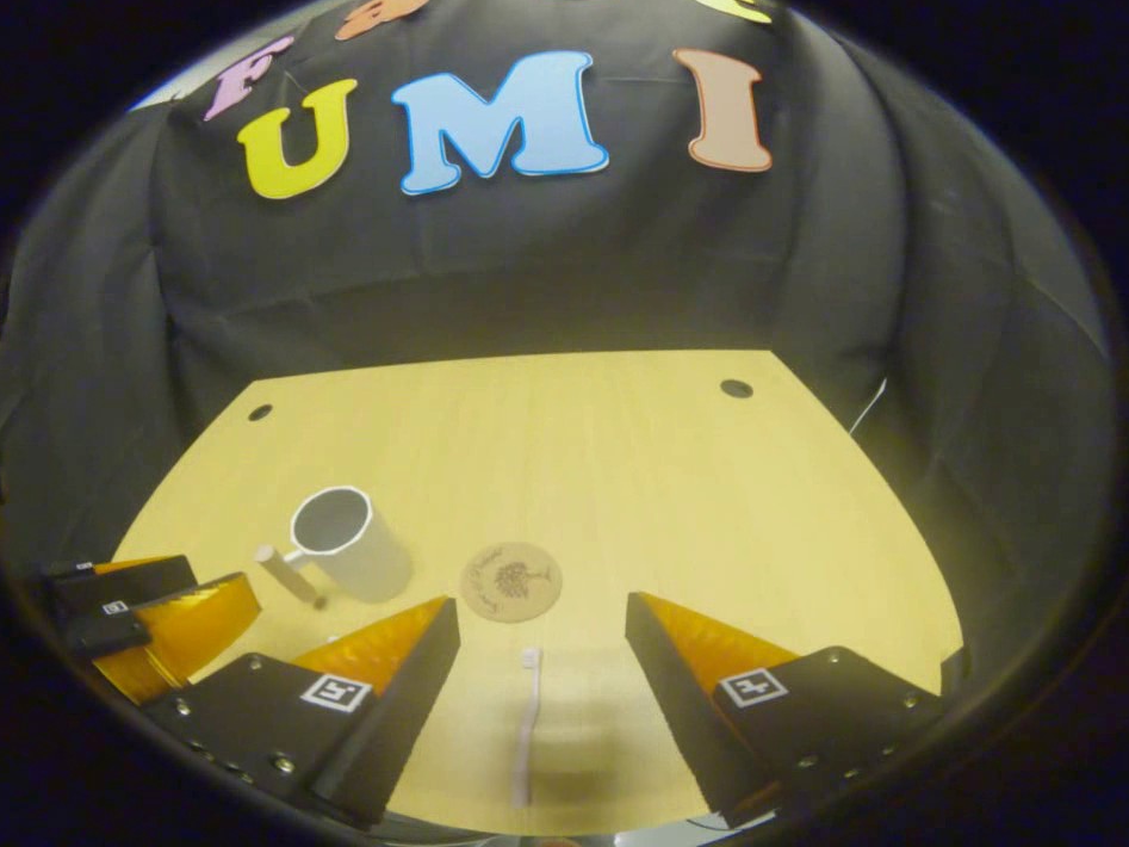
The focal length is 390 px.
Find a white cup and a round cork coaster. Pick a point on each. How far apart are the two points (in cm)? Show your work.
White cup: at (339, 532), depth ≈ 30.6 cm
Round cork coaster: at (509, 582), depth ≈ 32.6 cm
Gap in the image plane ≈ 15.6 cm
Depth gap = 32.6 - 30.6 = 2.0 cm
Distance = sqrt(gap in the image plane^2 + depth gap^2) = sqrt(15.6^2 + 2.0^2) = 15.7 cm
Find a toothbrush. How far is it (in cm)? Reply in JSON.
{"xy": [529, 654], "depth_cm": 26.9}
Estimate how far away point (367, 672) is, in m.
0.09
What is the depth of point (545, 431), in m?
0.50
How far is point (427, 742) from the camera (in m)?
0.20
